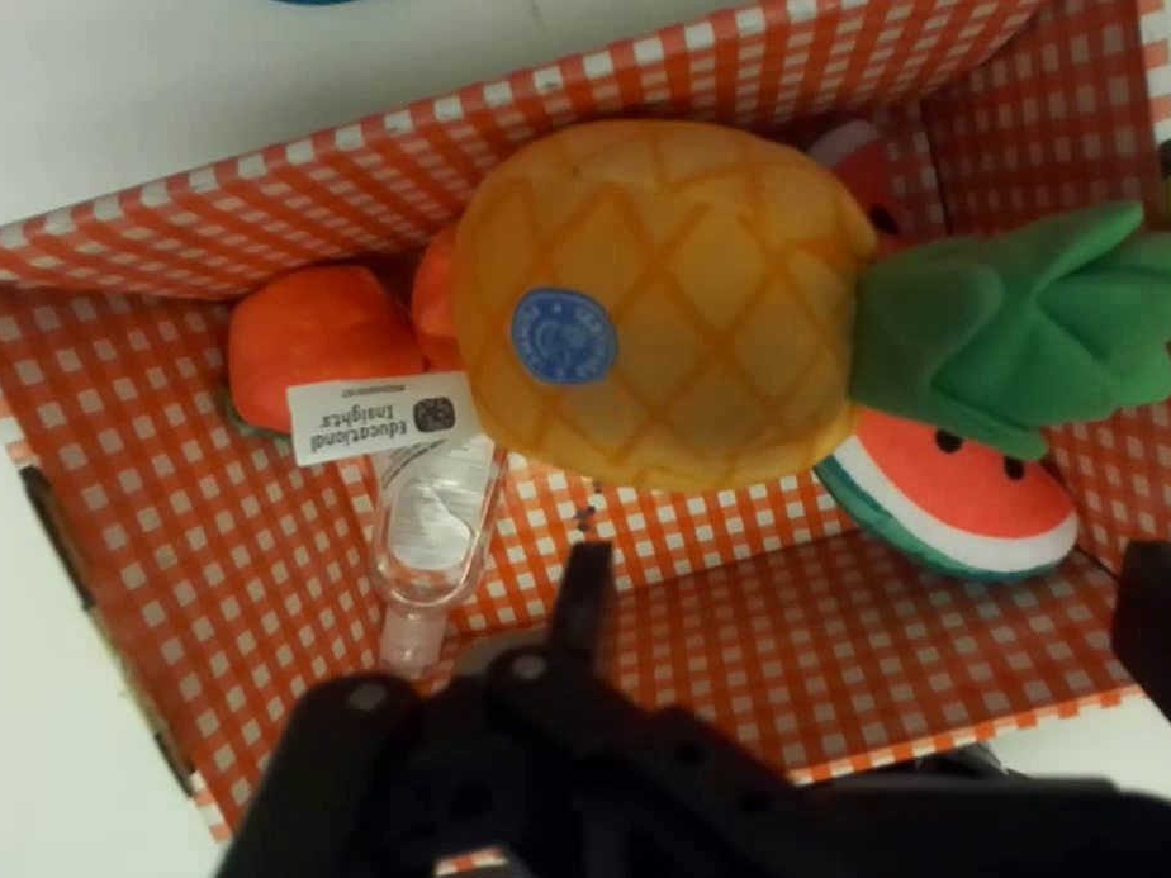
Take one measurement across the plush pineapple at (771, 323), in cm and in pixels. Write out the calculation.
Actual span: about 14.9 cm
Edges: (451, 263), (1161, 398)
Span in pixels = sqrt((1161 - 451)^2 + (398 - 263)^2) = 723 px
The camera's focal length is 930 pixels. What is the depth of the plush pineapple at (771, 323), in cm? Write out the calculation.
Distance = focal length * actual span / span in pixels = 930 * 14.9 / 723 = 19.2 cm
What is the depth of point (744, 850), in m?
0.079
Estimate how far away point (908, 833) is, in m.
0.085
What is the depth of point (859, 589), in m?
0.279
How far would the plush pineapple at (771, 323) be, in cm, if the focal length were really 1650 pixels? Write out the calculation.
Distance = focal length * actual span / span in pixels = 1650 * 14.9 / 723 = 34.0 cm
